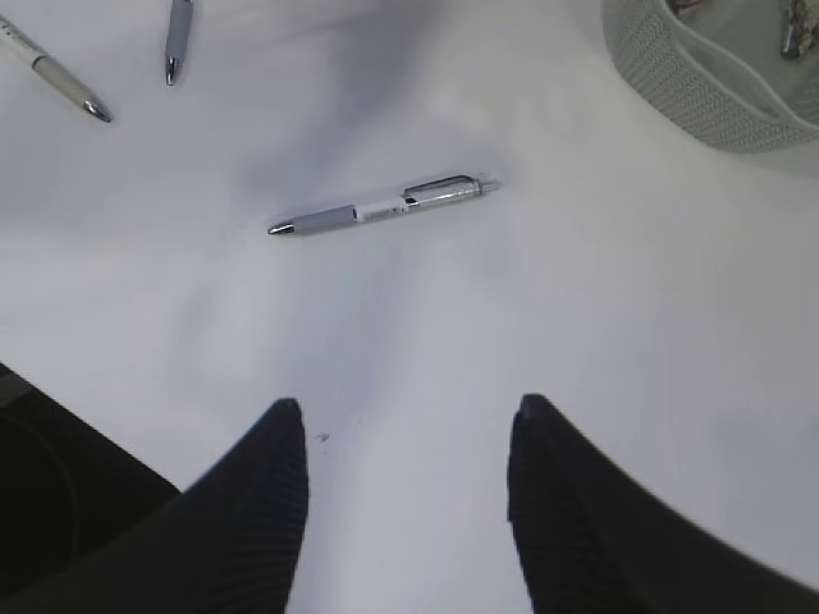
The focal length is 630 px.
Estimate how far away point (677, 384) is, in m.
0.408
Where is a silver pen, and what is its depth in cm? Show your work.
Location: (458, 188)
Opposite edges: (269, 233), (494, 180)
Apparent span = √((494 − 269)² + (233 − 180)²) = 231 px
Real span ≈ 14.9 cm
Distance from the camera = focal length × real span / apparent span = 630 × 14.9 / 231 = 40.6 cm
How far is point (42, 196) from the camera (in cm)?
38.6
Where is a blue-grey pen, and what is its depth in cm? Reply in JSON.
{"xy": [174, 24], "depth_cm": 39.6}
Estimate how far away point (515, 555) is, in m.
0.387
